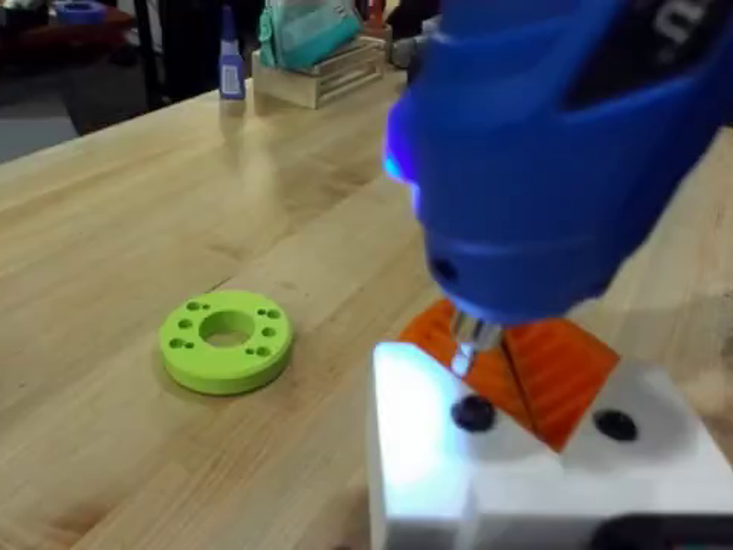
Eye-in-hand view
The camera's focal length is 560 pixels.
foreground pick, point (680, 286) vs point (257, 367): Point (257, 367)
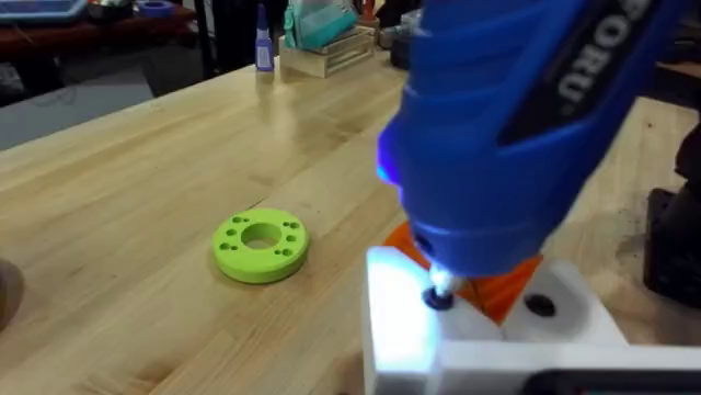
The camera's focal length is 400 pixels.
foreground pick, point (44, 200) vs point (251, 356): Point (251, 356)
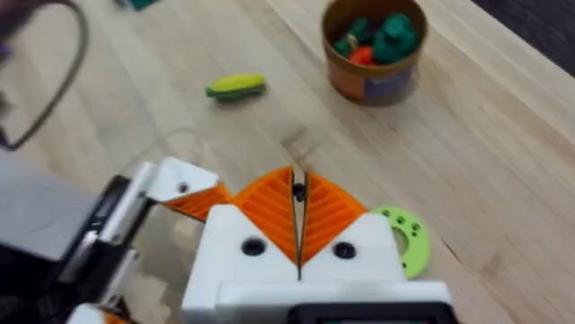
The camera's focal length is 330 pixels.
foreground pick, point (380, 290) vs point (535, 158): Point (380, 290)
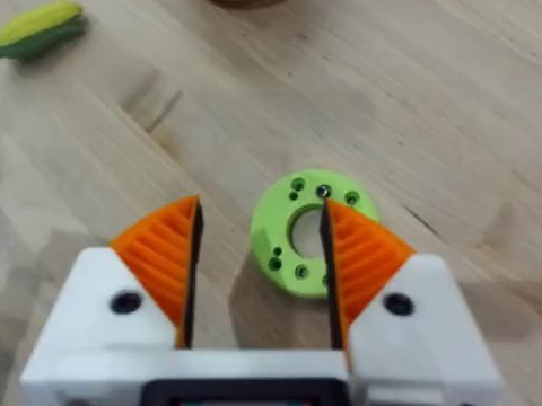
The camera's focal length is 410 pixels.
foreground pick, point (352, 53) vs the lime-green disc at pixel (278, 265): The lime-green disc at pixel (278, 265)
